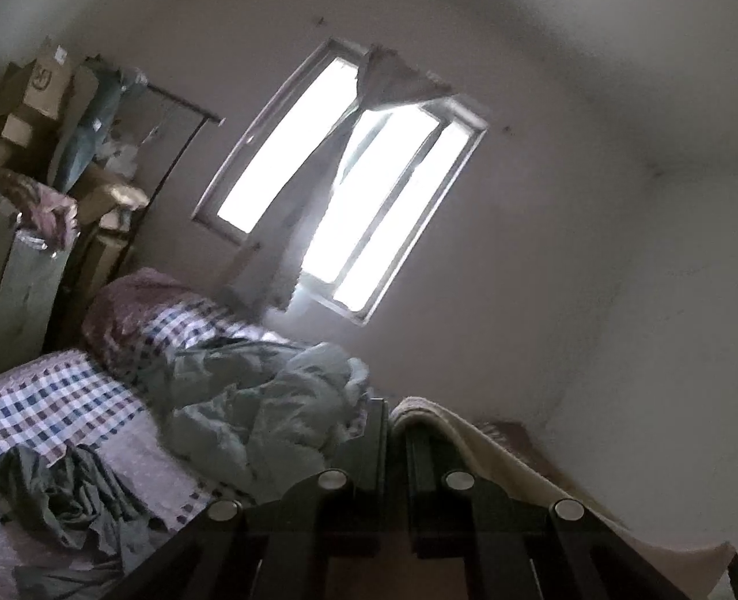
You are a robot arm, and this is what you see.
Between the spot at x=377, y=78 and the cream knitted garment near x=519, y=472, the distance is 6 ft.
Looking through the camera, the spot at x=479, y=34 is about 5 ft away.
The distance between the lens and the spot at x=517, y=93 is 5 ft.
